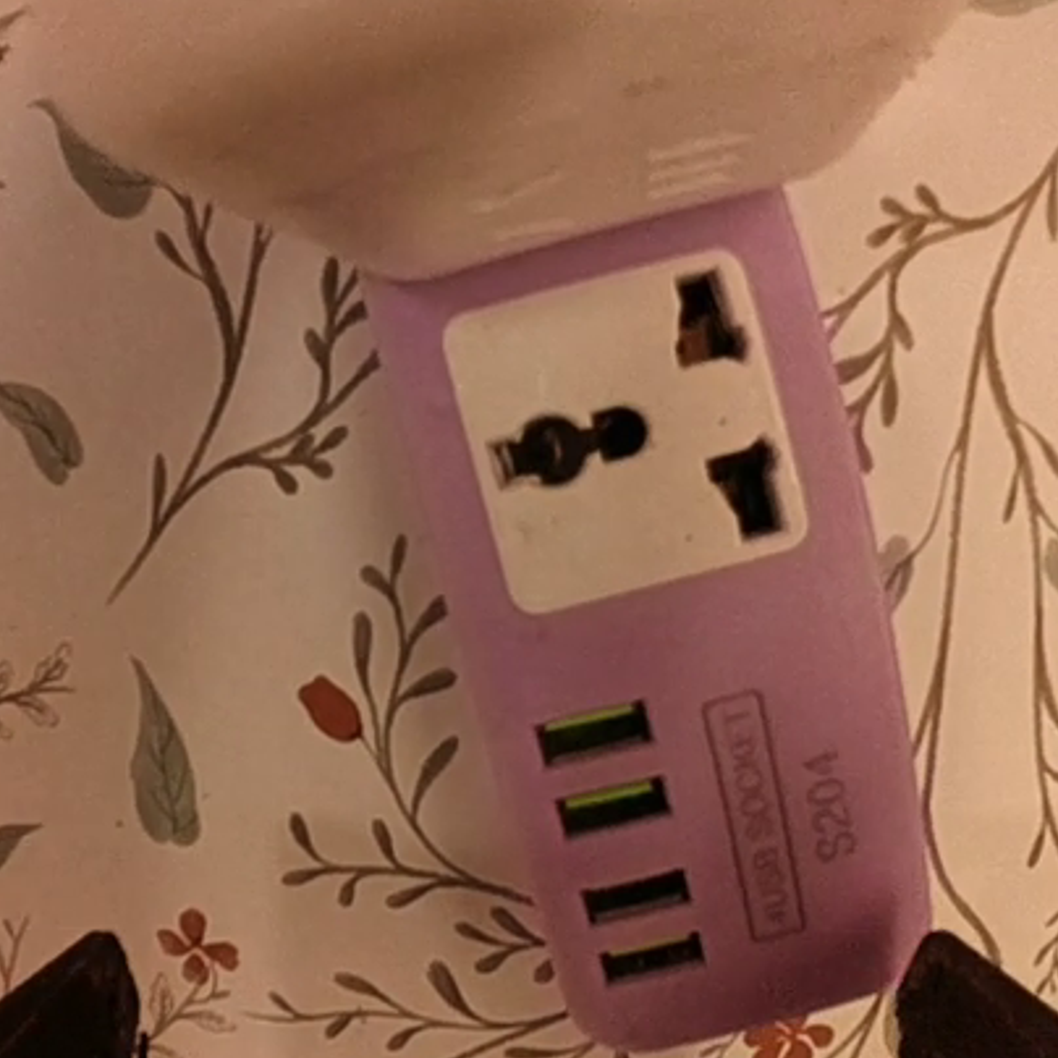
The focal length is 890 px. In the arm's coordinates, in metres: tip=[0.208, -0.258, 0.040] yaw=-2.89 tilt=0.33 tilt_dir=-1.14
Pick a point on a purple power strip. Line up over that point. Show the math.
Purple power strip: at (713, 813)
Going straight down, the gripper lands at: (524, 955)
Offset right in the picture ≈ 0.022 m
Offset up in the picture ≈ 0.020 m
Picture right, in the arm's axes = (cos(yaw), sin(yaw)) = (cos(-2.89), sin(-2.89)) = (-0.969, -0.249)
Picture up, in the arm's axes = (-sin(yaw), cos(yaw)) = (0.249, -0.969)
Move = offset right · picture right + offset up · picture up = 0.022 · (-0.969, -0.249) + 0.020 · (0.249, -0.969) = (-0.016, -0.025) m
New position = tip + move = (0.208, -0.258) + (-0.016, -0.025) = (0.192, -0.283) m
Length of the move = √((-0.016)² + (-0.025)²) = 0.030 m
Already lined up (within 0.02 m)? 0.030 ≥ 0.02, so no
